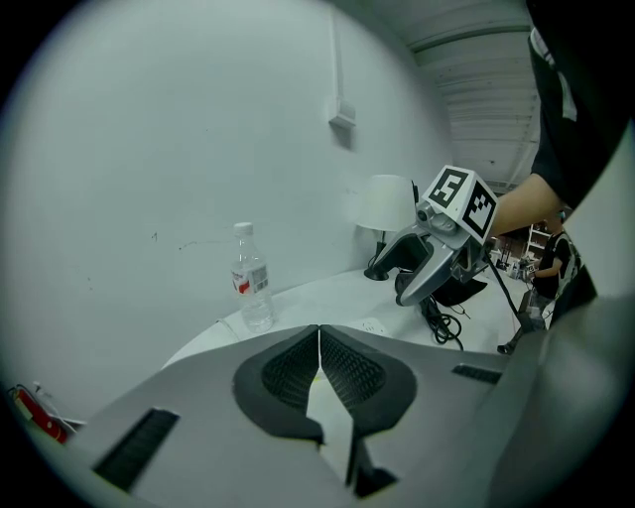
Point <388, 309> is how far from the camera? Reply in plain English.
About 37.5 cm.

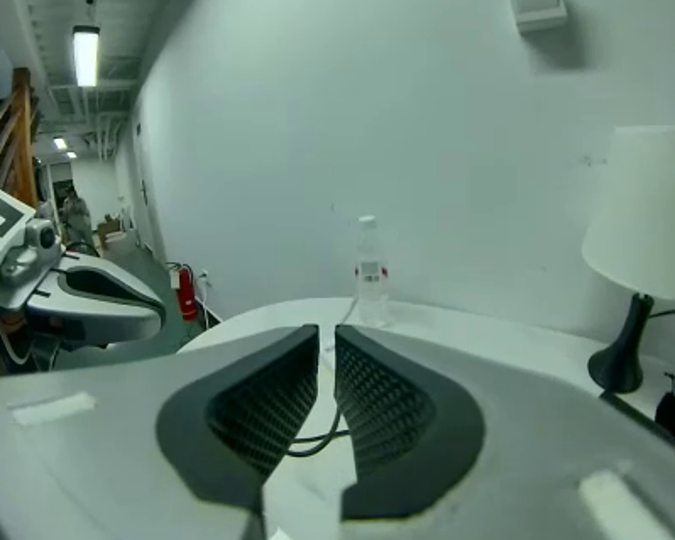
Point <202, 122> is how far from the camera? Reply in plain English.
About 106.4 cm.

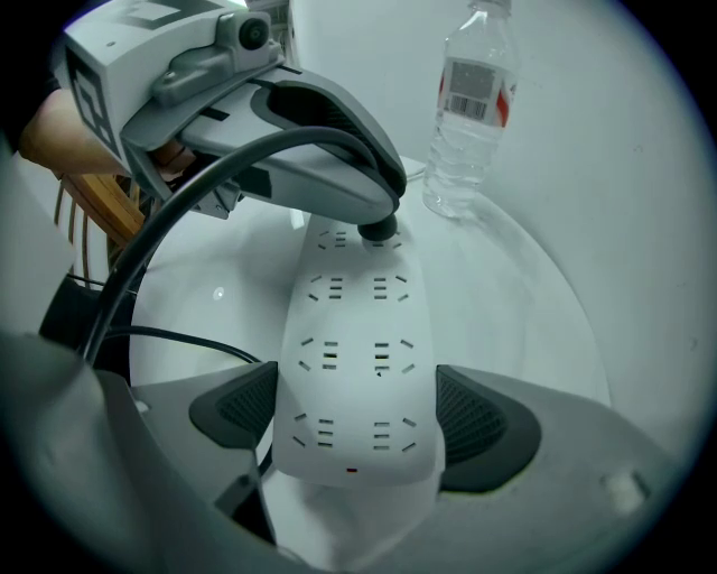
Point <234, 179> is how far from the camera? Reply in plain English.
About 7.3 cm.

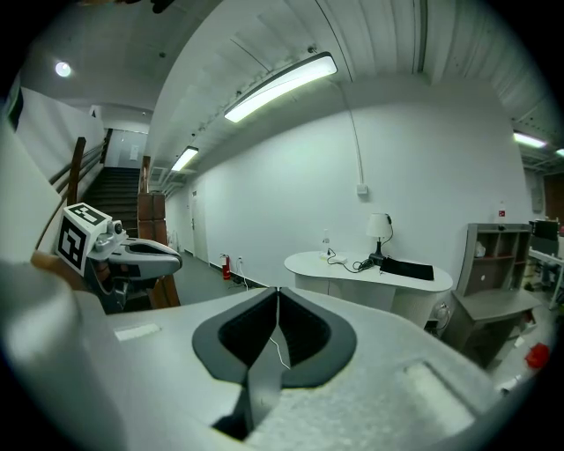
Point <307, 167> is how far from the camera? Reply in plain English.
About 135.6 cm.

